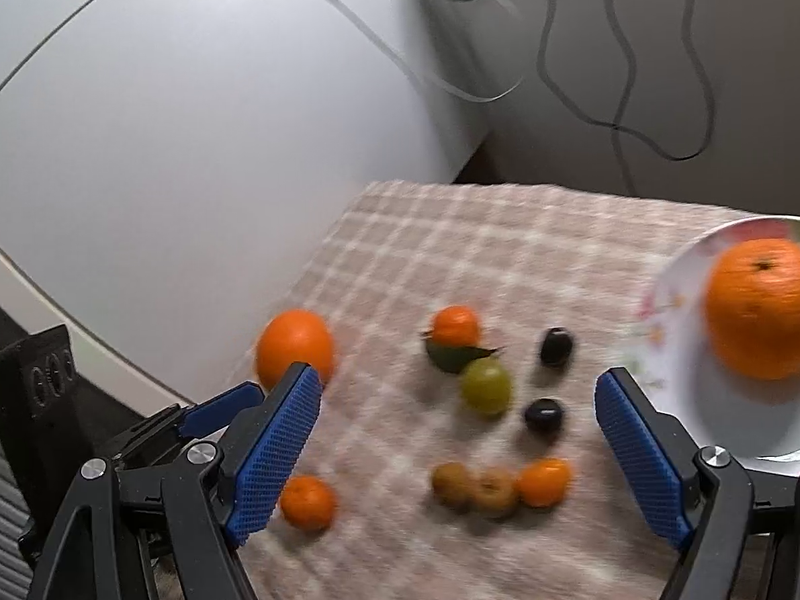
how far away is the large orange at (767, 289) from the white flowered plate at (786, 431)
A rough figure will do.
Roughly 81 mm.
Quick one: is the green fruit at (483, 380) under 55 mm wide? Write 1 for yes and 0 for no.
1
